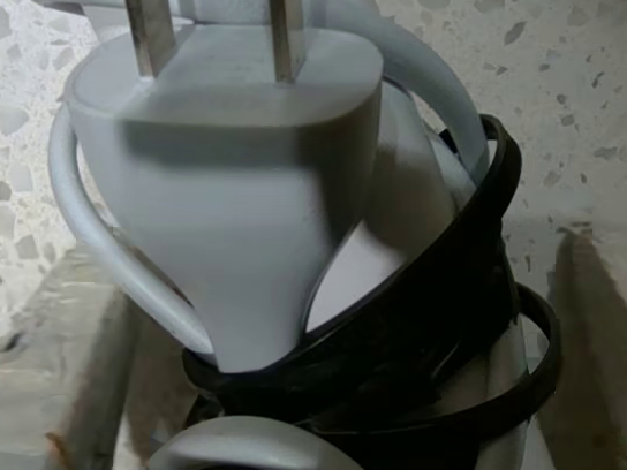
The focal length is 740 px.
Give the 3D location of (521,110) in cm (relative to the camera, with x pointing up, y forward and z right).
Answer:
(2.1, 12.8, 3.5)

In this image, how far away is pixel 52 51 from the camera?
0.430 ft

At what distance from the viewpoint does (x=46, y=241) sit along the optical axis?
0.447 ft

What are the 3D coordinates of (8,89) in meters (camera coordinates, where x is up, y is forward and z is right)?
(0.025, 0.132, -0.054)

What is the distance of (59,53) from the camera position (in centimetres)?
13.1

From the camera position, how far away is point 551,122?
0.422ft

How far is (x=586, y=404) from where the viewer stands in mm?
140

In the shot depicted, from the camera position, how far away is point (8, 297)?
0.453ft

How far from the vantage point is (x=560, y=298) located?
132 millimetres

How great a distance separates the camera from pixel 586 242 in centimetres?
12.6

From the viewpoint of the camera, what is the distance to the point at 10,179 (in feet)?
0.442
